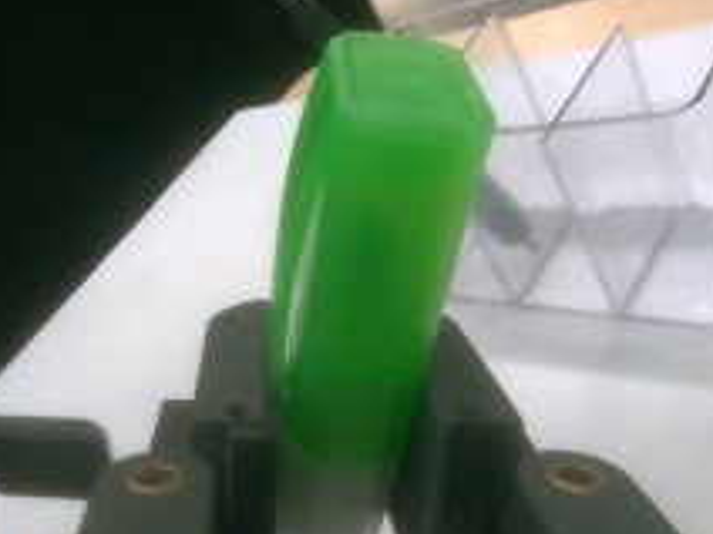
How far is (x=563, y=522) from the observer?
6.7cm

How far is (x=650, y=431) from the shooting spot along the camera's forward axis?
0.766 ft

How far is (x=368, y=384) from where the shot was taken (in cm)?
8.1

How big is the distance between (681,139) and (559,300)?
0.094m

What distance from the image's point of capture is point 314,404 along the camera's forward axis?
0.271 ft

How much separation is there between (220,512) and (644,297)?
21.4 centimetres

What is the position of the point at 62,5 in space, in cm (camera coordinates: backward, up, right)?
(-118.9, 43.8, -49.2)

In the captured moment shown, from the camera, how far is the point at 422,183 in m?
0.072

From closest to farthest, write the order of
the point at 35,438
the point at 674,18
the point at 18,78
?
the point at 35,438
the point at 674,18
the point at 18,78

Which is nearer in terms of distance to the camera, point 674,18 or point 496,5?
point 674,18

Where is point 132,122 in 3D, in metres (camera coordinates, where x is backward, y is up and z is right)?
(-1.283, 0.258, -0.402)

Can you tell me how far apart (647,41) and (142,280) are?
348mm

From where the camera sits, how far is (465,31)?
0.936 feet

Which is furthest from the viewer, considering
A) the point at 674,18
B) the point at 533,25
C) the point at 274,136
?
the point at 274,136

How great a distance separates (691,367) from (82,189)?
115.5cm

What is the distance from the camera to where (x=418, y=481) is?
0.082 meters

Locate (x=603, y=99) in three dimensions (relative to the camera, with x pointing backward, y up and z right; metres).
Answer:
(-0.252, 0.054, 0.079)

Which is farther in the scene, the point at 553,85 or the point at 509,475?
the point at 553,85

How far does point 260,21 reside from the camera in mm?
1444

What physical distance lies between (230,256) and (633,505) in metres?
0.396

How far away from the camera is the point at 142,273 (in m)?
0.497

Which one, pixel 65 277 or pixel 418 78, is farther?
pixel 65 277

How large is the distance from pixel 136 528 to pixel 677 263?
213 millimetres
